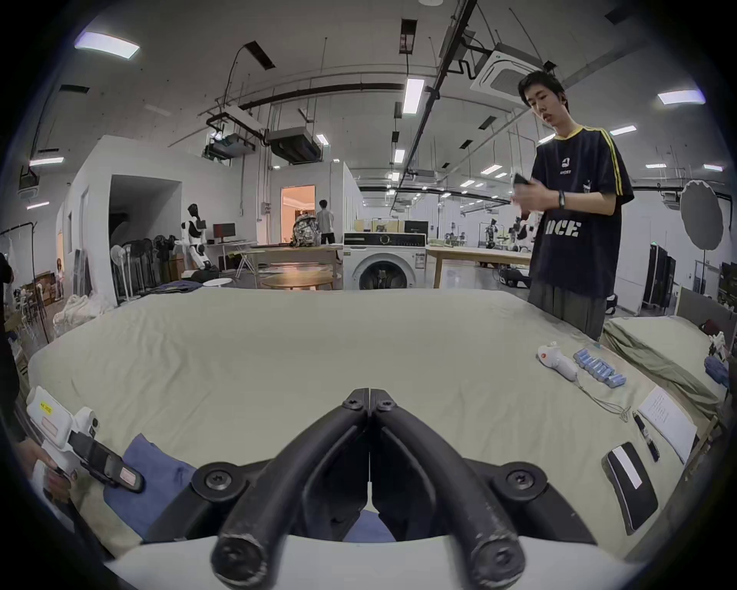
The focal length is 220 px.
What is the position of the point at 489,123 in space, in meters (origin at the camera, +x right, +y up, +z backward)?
(4.131, 5.875, -5.154)

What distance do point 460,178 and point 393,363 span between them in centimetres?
899.0

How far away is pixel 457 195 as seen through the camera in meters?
7.120

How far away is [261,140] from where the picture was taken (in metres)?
4.568

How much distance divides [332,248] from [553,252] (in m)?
1.366

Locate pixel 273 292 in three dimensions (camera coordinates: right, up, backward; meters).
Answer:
(-0.470, 0.015, -1.013)

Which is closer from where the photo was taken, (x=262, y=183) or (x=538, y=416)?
(x=538, y=416)

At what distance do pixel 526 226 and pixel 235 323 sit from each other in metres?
4.458

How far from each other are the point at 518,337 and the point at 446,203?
316.25 inches

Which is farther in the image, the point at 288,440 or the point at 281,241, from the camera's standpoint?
the point at 281,241

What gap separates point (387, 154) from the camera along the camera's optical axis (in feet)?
23.355

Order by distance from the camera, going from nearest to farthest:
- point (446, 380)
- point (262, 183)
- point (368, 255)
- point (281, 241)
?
1. point (446, 380)
2. point (368, 255)
3. point (262, 183)
4. point (281, 241)

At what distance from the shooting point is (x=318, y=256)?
5.418 feet

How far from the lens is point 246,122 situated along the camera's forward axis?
3.110 m

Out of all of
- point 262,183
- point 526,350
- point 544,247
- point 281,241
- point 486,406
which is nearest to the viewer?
point 486,406

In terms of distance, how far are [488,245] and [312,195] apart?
220.41 inches

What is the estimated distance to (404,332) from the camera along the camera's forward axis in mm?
598

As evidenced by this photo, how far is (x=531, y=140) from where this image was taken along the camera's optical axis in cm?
414.6

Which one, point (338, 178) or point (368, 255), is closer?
point (368, 255)

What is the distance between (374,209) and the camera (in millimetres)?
7812

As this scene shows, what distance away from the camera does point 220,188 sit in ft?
15.138

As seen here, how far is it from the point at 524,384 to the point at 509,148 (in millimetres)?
7853

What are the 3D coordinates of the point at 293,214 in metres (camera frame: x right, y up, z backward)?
(-2.445, 2.642, -6.555)
